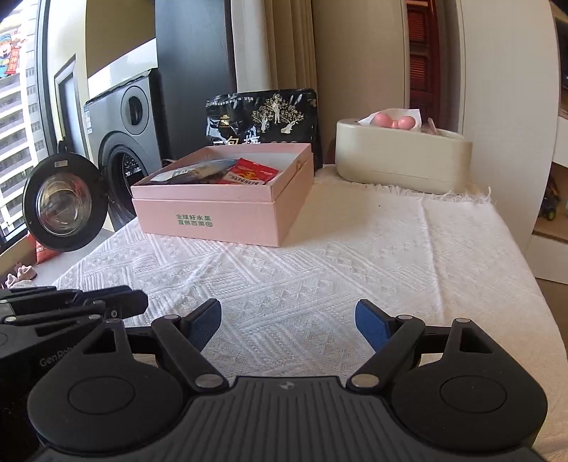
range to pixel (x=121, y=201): 42.8 in
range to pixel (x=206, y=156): 17.3 in
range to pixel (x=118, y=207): 43.5 in
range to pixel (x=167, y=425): 1.5 in
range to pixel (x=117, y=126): 32.0 in
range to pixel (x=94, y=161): 39.6 in
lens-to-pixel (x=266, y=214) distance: 10.0 in
